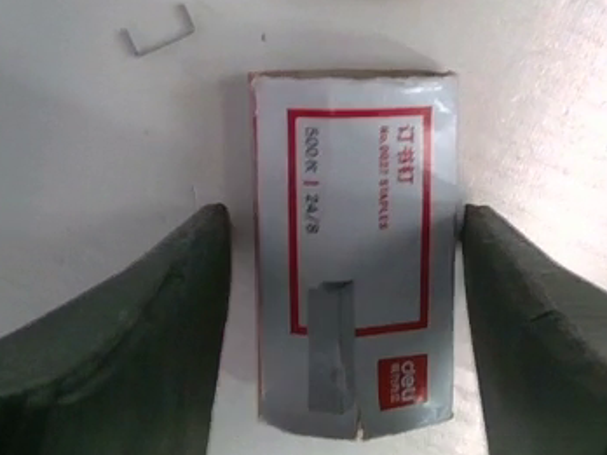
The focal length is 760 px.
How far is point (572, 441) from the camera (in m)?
0.073
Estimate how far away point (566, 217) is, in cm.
15.3
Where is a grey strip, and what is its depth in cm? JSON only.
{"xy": [332, 302], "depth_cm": 13.8}
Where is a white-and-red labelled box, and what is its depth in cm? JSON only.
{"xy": [353, 129], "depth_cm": 13.3}
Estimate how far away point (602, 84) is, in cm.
14.9
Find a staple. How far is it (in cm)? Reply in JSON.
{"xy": [189, 25], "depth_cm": 14.6}
